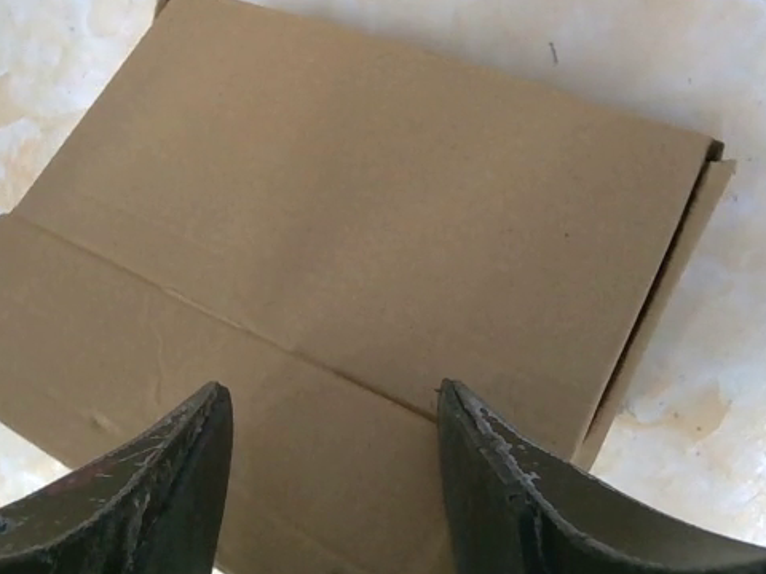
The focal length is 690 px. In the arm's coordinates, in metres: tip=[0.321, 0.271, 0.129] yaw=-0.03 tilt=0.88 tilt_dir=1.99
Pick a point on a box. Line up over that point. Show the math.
Box: at (331, 222)
Spot straight below the gripper: (358, 384)
Offset right in the picture ≈ -0.017 m
Offset up in the picture ≈ 0.037 m
Picture right, in the arm's axes = (cos(yaw), sin(yaw)) = (cos(-0.03), sin(-0.03)) = (1.000, -0.030)
Picture up, in the arm's axes = (-sin(yaw), cos(yaw)) = (0.030, 1.000)
Move = offset right * picture right + offset up * picture up = -0.017 * (1.000, -0.030) + 0.037 * (0.030, 1.000) = (-0.016, 0.038) m
Goal = tip + move = (0.321, 0.271) + (-0.016, 0.038) = (0.305, 0.309) m
Distance to move = sqrt((-0.016)^2 + 0.038^2) = 0.041 m
Lined up before moving (within 0.02 m)? 0.041 >= 0.02, so no
